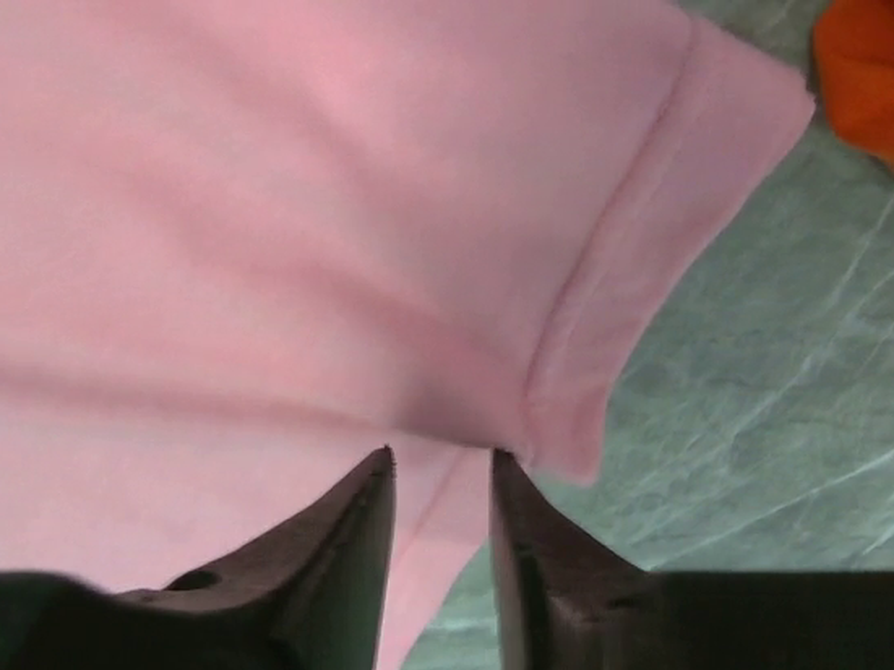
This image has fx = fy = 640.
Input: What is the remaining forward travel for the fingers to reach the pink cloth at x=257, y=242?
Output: 2.0 cm.
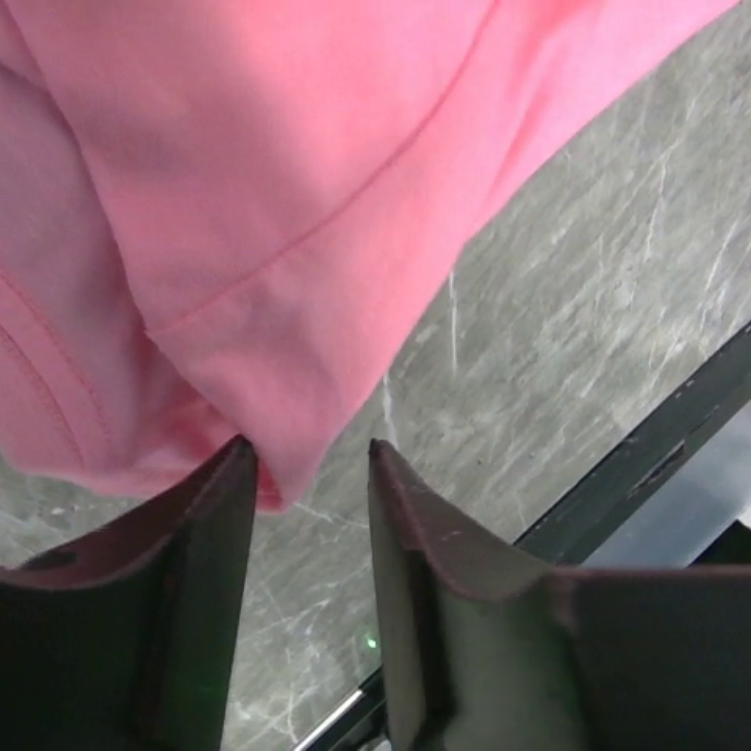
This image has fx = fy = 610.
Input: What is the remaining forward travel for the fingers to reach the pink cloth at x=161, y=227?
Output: 1.6 cm.
